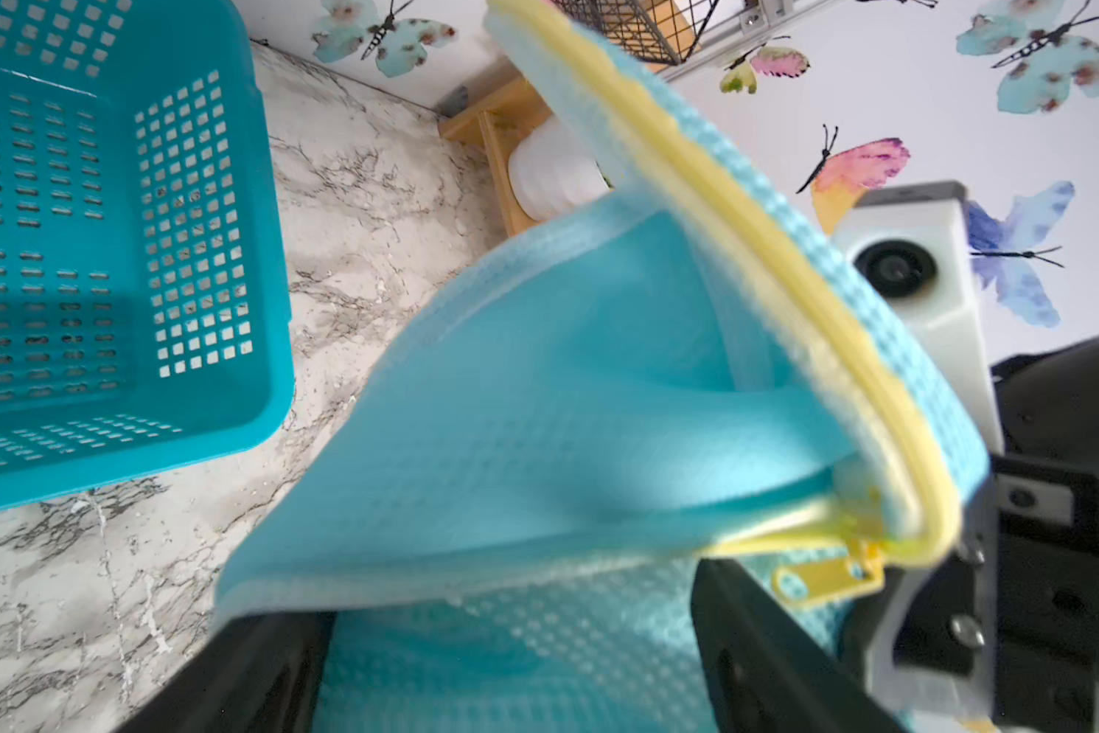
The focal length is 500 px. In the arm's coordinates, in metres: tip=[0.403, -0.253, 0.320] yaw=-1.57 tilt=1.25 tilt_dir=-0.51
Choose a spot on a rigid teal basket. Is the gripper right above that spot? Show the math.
Rigid teal basket: at (43, 276)
Where the gripper would land: (9, 590)
Gap right in the picture ≈ -0.042 m, after correcting for the viewing angle (in raw pixels, the point is right of the landing spot)
Gap up in the picture ≈ 0.149 m
Picture right, in the arm's axes = (cos(yaw), sin(yaw)) = (cos(-1.57), sin(-1.57)) = (0.001, -1.000)
Picture up, in the arm's axes = (-sin(yaw), cos(yaw)) = (1.000, 0.001)
Move = gap right × picture right + gap up × picture up = -0.042 × (0.001, -1.000) + 0.149 × (1.000, 0.001) = (0.149, 0.042) m
Target = tip + move = (0.403, -0.253) + (0.149, 0.042) = (0.552, -0.211) m
Distance to move = √(0.149² + 0.042²) = 0.155 m
Lined up (within 0.02 m)? 0.155 ≥ 0.02, so no
